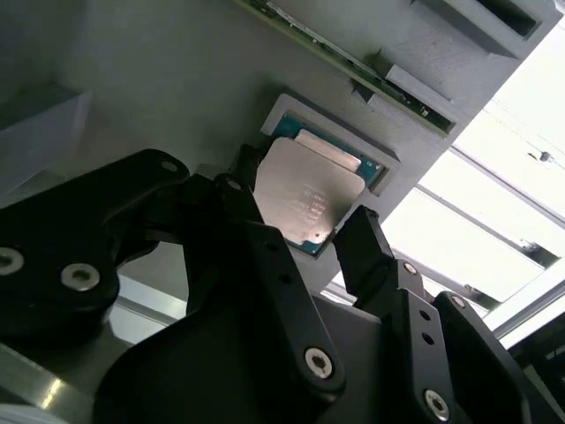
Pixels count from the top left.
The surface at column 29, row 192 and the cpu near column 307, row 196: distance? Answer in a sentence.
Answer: Measured in 3D, the distance from the surface at column 29, row 192 to the cpu near column 307, row 196 is 13.5 centimetres.
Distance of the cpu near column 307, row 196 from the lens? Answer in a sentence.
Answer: The range from the camera to the cpu near column 307, row 196 is 14.8 centimetres.
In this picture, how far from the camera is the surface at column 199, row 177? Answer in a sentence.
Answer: The range from the camera to the surface at column 199, row 177 is 11.7 centimetres.
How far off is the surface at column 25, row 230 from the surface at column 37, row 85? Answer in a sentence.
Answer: The surface at column 37, row 85 and the surface at column 25, row 230 are 10.7 centimetres apart.
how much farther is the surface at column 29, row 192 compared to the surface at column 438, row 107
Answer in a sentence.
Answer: From the viewpoint, the surface at column 29, row 192 is farther than the surface at column 438, row 107 by approximately 4.9 centimetres.
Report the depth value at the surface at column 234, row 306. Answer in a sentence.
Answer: In camera coordinates, the surface at column 234, row 306 has a depth of 7.8 centimetres.
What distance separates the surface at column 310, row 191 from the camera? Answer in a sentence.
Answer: The picture puts the surface at column 310, row 191 at a depth of 14.6 centimetres.
